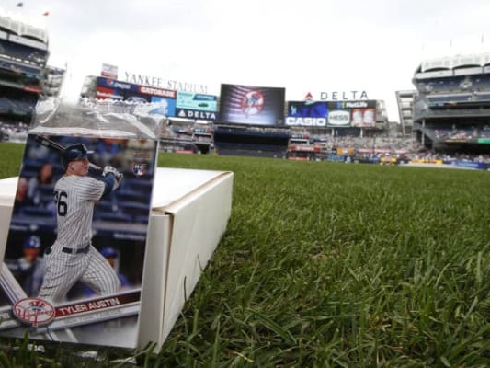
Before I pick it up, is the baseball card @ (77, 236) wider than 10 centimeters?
No
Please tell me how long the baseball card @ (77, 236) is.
9.5 centimeters
